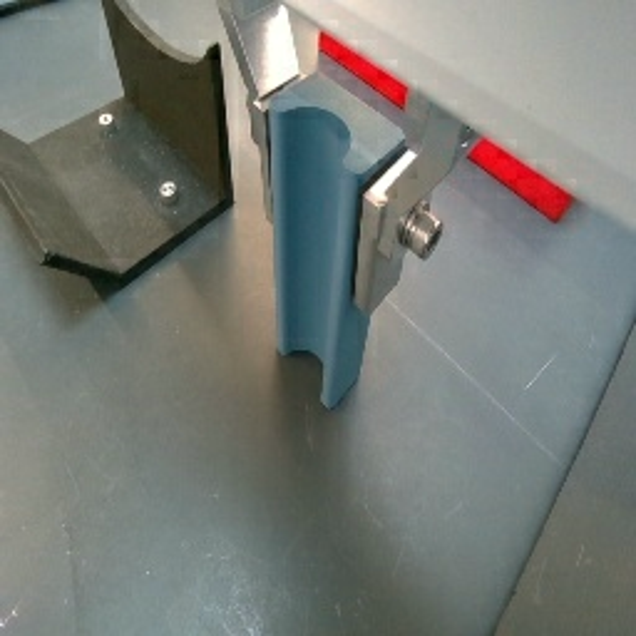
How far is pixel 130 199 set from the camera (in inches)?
9.15

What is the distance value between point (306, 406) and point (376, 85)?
23.0cm

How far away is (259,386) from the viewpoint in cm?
18.7

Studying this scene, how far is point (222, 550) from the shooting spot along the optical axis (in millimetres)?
152

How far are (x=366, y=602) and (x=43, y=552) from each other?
0.408 feet

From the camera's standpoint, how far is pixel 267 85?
13.0cm

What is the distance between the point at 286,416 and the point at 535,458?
115mm

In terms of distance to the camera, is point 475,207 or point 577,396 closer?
point 577,396

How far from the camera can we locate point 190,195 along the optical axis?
238 millimetres

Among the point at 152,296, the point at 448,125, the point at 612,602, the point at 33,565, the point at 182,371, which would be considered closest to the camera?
the point at 448,125

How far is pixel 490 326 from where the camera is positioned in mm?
212

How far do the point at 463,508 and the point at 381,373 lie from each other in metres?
0.058

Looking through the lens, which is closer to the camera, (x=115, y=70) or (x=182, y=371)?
(x=182, y=371)

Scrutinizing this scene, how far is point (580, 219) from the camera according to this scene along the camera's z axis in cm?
25.9

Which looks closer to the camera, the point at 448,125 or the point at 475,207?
the point at 448,125

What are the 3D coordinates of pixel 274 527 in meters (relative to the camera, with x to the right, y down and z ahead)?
(-0.015, 0.064, 0.157)

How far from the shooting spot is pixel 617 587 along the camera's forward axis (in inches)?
4.97

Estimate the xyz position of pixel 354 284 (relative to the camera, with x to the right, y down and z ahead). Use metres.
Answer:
(0.015, -0.009, 0.137)

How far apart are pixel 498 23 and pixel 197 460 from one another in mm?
155

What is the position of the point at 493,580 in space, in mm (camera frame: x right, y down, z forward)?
(72, 78, 152)

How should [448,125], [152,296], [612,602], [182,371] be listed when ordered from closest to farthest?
[448,125]
[612,602]
[182,371]
[152,296]

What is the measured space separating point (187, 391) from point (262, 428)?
0.126 ft

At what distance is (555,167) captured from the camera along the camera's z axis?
65 mm
